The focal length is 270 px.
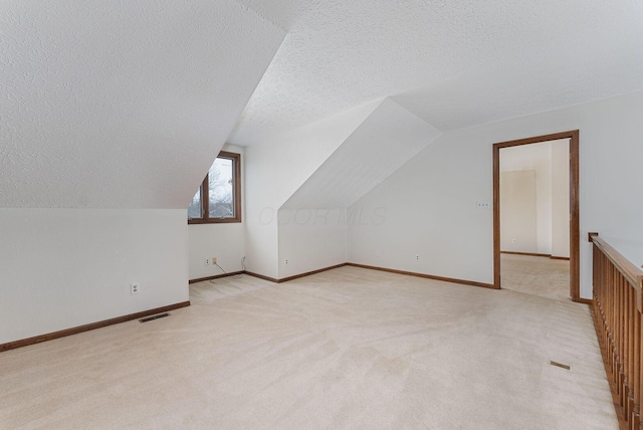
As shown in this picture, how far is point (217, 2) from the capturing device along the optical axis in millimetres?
1440

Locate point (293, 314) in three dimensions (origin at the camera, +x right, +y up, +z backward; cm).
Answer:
(-29, -105, -286)

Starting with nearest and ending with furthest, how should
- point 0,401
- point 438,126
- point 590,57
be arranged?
point 0,401 → point 590,57 → point 438,126

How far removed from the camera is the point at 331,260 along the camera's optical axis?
5.15m

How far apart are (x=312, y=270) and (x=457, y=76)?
137 inches

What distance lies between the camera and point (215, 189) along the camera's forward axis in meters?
4.48

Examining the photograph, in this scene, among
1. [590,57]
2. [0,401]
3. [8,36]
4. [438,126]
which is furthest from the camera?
[438,126]

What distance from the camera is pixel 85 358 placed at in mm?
2070

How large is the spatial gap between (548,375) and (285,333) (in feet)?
6.31

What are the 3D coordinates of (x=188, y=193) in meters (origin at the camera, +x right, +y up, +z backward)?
(-1.43, 0.23, -2.93)

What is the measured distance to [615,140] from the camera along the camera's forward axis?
2.94 metres

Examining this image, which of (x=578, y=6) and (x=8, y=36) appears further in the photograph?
(x=578, y=6)

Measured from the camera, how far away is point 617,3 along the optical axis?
1.60 meters

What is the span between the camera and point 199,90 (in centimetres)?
193

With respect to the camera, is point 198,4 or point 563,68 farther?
point 563,68

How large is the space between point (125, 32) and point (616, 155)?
4490 millimetres

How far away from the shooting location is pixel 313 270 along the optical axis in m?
4.78

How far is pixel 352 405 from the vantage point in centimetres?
154

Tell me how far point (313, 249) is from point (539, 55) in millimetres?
3731

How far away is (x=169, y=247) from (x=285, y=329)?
1.66m

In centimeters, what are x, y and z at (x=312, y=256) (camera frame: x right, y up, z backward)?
(-15, -73, -478)

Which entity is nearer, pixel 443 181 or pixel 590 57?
pixel 590 57

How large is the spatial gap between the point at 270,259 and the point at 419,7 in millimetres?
3606
